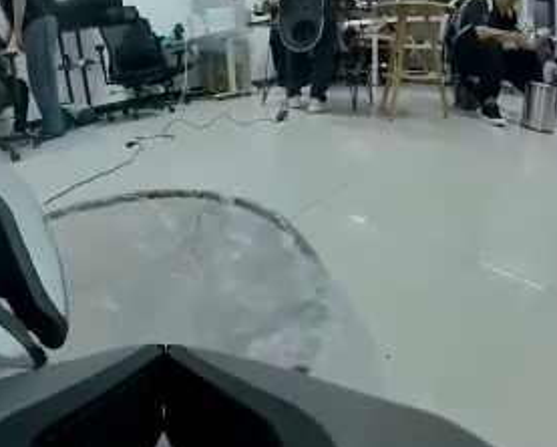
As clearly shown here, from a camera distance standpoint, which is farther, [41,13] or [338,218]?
[41,13]

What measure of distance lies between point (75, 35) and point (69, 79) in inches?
20.11

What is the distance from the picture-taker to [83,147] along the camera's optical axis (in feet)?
5.111

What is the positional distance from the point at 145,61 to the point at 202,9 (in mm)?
1532

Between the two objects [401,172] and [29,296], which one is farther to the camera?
[401,172]

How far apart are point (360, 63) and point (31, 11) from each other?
168.49 inches

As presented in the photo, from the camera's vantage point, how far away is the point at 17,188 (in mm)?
120

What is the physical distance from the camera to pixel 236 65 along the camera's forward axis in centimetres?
347.2

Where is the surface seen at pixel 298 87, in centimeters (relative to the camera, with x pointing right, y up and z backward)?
(20.1, 106.6, -236.4)

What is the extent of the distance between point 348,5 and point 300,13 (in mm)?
373

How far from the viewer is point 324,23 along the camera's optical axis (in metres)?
1.870

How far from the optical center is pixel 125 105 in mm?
3035

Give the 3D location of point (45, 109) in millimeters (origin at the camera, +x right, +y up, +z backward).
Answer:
(-1824, 945, -1856)

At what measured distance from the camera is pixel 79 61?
247.6 cm

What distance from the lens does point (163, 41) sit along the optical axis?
3289mm

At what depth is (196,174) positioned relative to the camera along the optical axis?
3.571 ft

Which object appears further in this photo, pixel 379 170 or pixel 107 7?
pixel 107 7

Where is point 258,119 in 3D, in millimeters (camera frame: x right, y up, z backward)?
(-115, 714, -2064)

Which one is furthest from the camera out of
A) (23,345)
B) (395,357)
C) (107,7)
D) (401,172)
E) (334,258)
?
(107,7)

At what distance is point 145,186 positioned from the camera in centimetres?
97.6

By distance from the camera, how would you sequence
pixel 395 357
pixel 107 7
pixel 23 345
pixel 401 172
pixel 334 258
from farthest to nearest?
1. pixel 107 7
2. pixel 401 172
3. pixel 334 258
4. pixel 395 357
5. pixel 23 345

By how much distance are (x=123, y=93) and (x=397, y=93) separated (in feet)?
9.633

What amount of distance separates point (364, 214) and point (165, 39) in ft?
12.373
